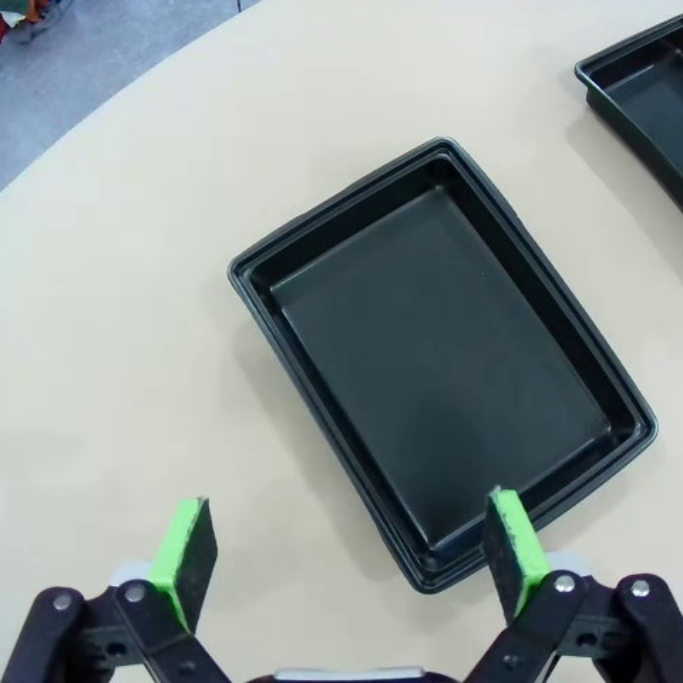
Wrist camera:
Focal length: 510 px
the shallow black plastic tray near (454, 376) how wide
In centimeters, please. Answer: My estimate is 13.4 cm.
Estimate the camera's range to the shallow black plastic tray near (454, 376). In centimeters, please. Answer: 25.9 cm.
